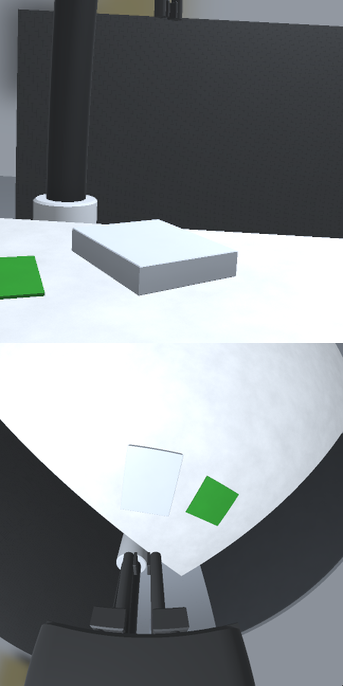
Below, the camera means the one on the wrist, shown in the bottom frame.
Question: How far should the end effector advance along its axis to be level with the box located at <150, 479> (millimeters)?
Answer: I'd say 214 millimeters.

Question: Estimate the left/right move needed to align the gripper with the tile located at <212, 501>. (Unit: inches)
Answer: For the tile located at <212, 501>: 6.2 inches right.

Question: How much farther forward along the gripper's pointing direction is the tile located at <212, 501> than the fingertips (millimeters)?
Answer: Roughly 233 millimeters.

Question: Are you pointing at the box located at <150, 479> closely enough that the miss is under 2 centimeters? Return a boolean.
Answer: true

